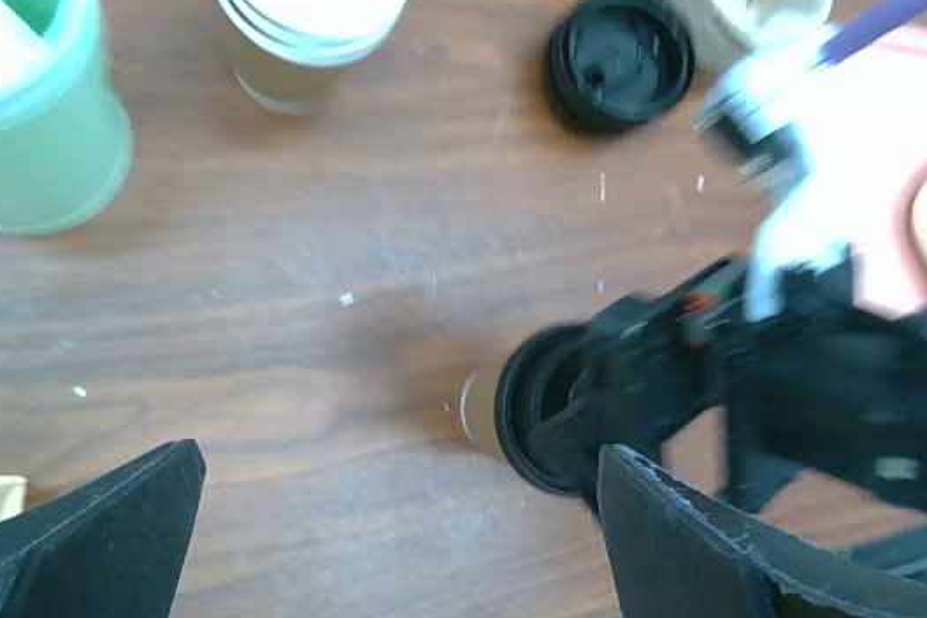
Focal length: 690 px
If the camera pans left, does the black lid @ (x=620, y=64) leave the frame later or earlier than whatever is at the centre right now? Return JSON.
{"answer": "earlier"}
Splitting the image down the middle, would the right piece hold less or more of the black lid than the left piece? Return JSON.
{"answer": "more"}
